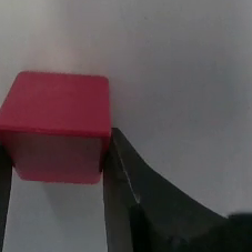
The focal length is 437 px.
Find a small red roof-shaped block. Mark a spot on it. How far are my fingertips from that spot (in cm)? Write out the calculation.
Where the fingertips would meet: at (57, 136), depth ≈ 14.9 cm
Small red roof-shaped block: at (52, 107), depth ≈ 12.8 cm
Forward = object depth - fingertip depth = 12.8 - 14.9 = -2.1 cm
Right of the fingertips ≈ 0.0 cm
Down from the fingertips ≈ -1.1 cm
Straight-line distance = √(forward² + right² + down²) = √((-2.1)² + 0.0² + (-1.1)²) = 2.4 cm
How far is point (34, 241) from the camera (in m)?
0.17
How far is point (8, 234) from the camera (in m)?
0.17
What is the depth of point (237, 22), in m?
0.13
